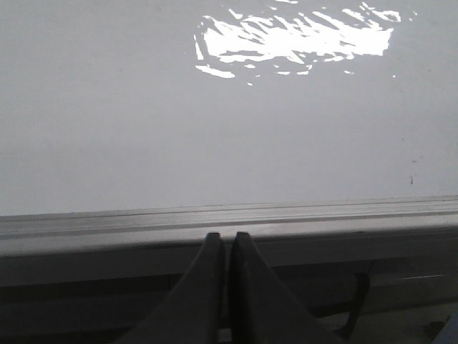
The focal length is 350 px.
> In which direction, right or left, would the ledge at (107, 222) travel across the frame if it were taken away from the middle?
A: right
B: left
B
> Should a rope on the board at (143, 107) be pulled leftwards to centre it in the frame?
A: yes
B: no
B
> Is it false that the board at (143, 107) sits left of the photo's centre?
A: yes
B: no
B
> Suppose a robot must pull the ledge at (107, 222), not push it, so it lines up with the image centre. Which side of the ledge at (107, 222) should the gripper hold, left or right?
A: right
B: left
A
